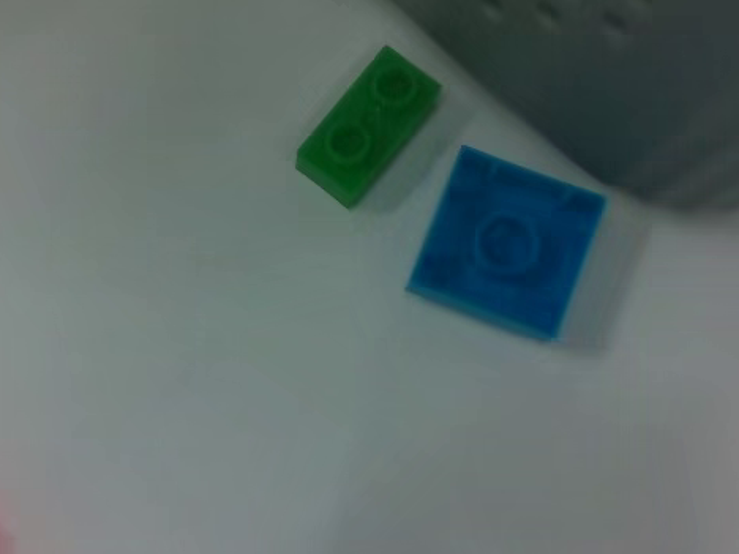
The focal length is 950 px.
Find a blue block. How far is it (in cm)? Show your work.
Position in the image: (512, 232)
Edge pixels: (434, 217), (579, 270)
Size in pixels = sqrt((579 - 434)**2 + (270 - 217)**2) = 154 px
Actual size ~ 3.2 cm
Depth = focal length * actual size / size in pixels = 950 * 3.2 / 154 = 19.7 cm
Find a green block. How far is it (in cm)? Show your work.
Position in the image: (393, 95)
Edge pixels: (320, 185), (415, 68)
Size in pixels = sqrt((415 - 320)**2 + (185 - 68)**2) = 151 px
Actual size ~ 3.3 cm
Depth = focal length * actual size / size in pixels = 950 * 3.3 / 151 = 20.8 cm
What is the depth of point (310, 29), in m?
0.221
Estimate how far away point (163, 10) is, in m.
0.222
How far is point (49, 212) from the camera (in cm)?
21.3
